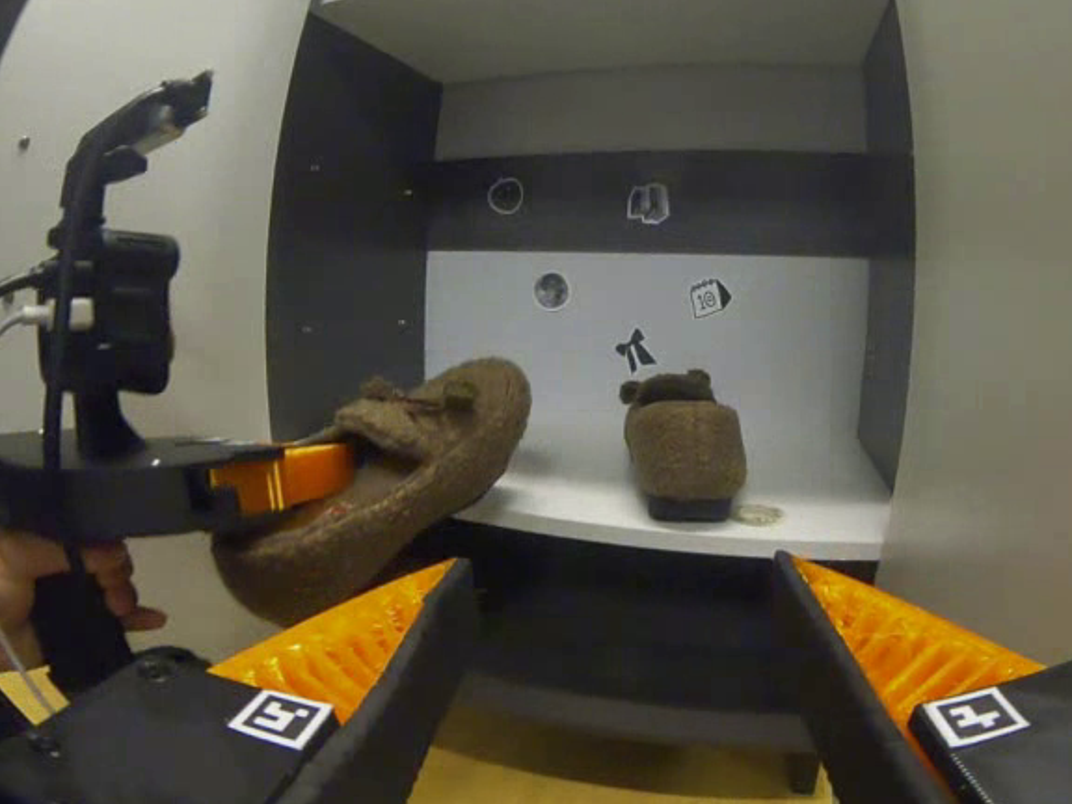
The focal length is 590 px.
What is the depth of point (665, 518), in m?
0.36
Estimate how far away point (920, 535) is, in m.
0.25
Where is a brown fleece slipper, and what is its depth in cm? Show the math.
Position in the image: (683, 438)
Edge pixels: (632, 457), (742, 437)
Size in pixels = √((742 - 632)² + (457 - 437)²) = 112 px
Physical size ≈ 7.4 cm
Depth = focal length × physical size / size in pixels = 590 × 7.4 / 112 = 39.0 cm
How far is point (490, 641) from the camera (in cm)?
44.6
